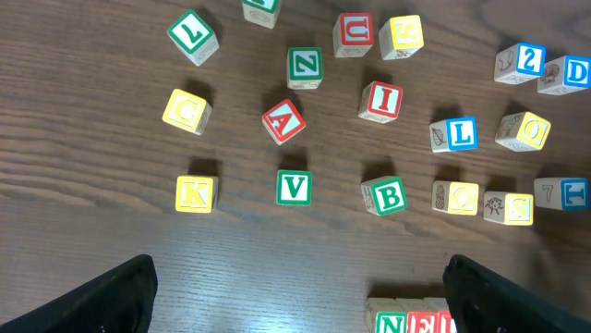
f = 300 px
The depth of the wooden cube near column 524, row 129 is 289 mm.
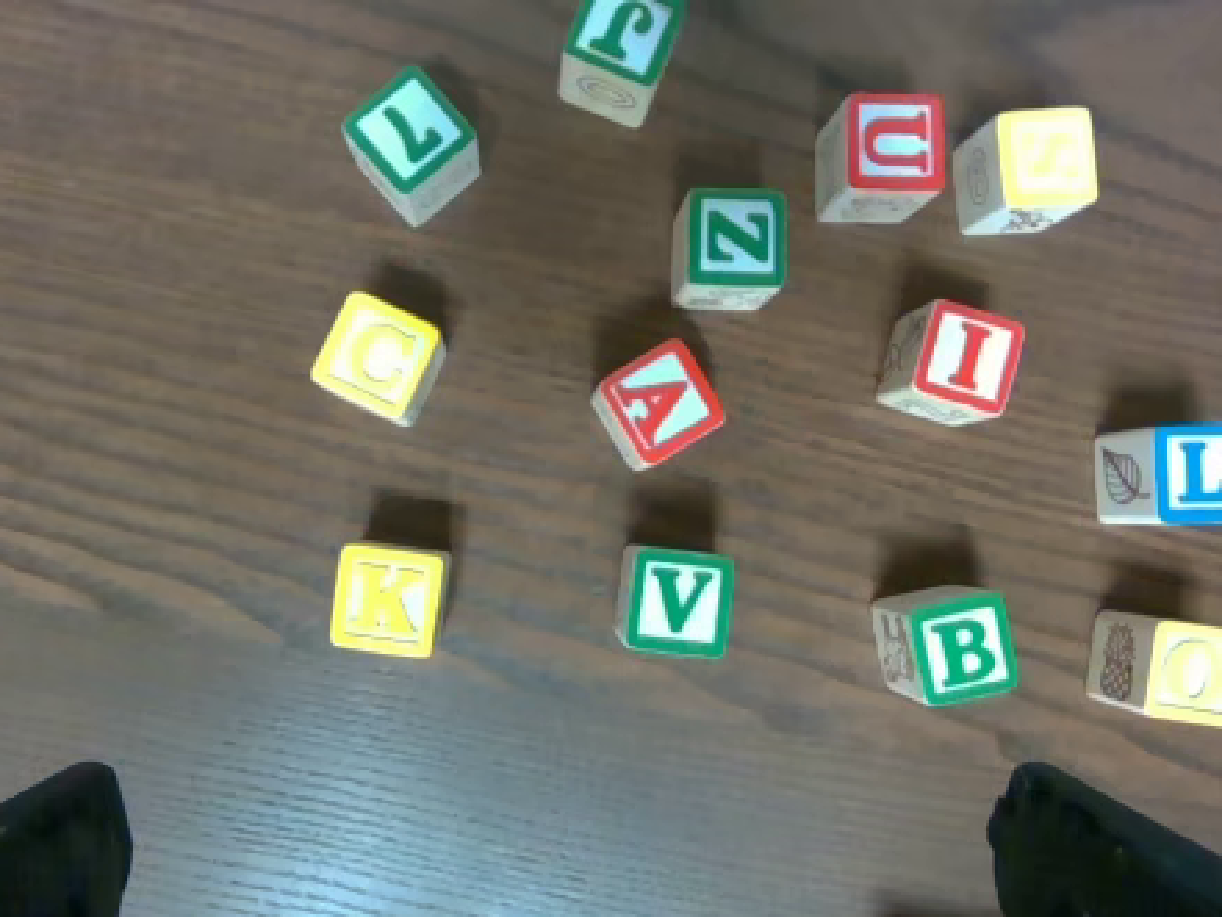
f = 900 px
The depth of the red-faced cube near column 660, row 411 is 267 mm.
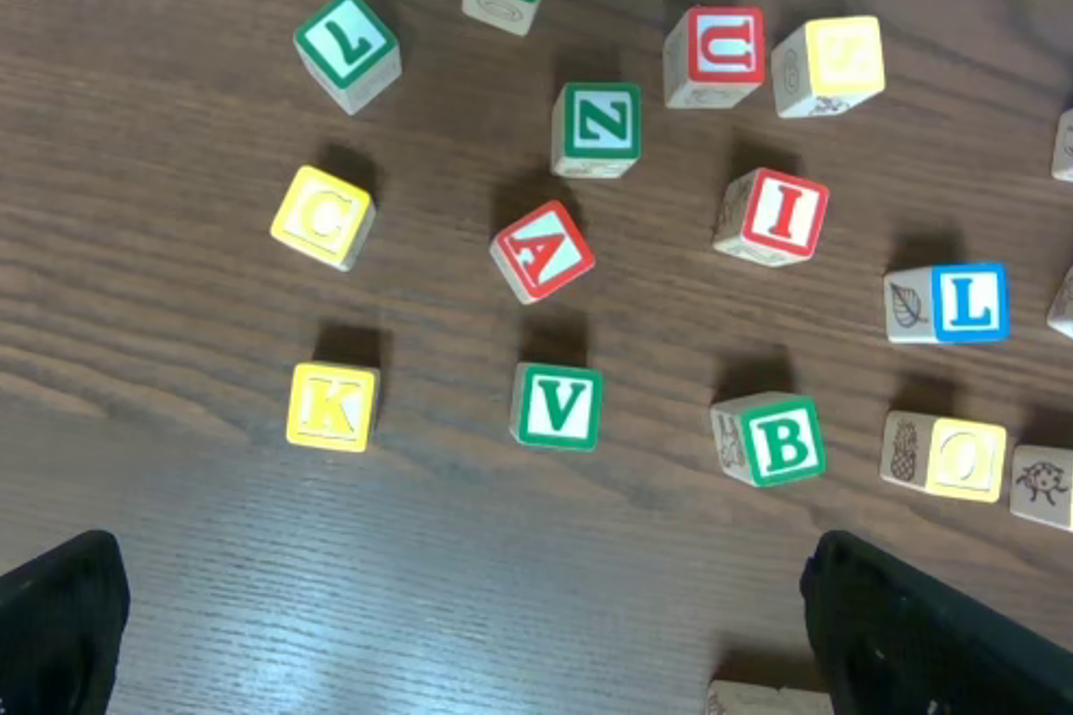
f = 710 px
The depth of the red-faced cube near column 544, row 257 is 267 mm.
